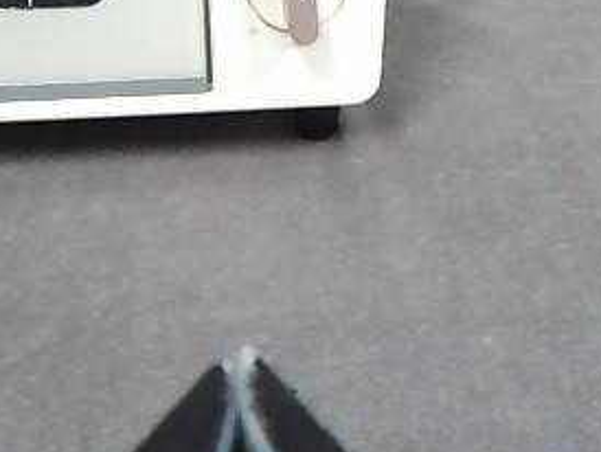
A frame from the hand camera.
Pixel (512,374) is at a depth of 300 millimeters.
Relative to the camera, pixel (312,156) sits at a depth of 396 millimeters.
The distance between the camera and pixel (481,404) comes out to 289 millimeters.
The distance separating pixel (413,336) and pixel (560,119) is roughly 160 millimeters.
The distance between the camera and pixel (560,119) comes out to 428 millimeters.
